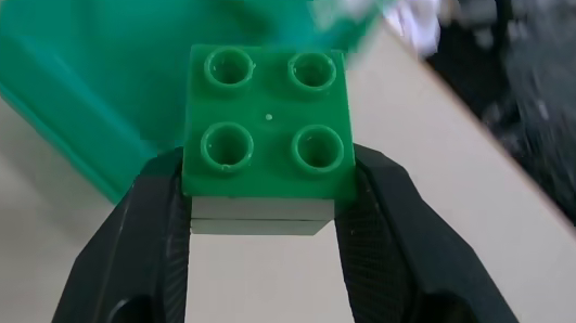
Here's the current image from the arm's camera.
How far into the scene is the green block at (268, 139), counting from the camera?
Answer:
83 millimetres
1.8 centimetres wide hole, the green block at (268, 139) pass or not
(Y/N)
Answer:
N
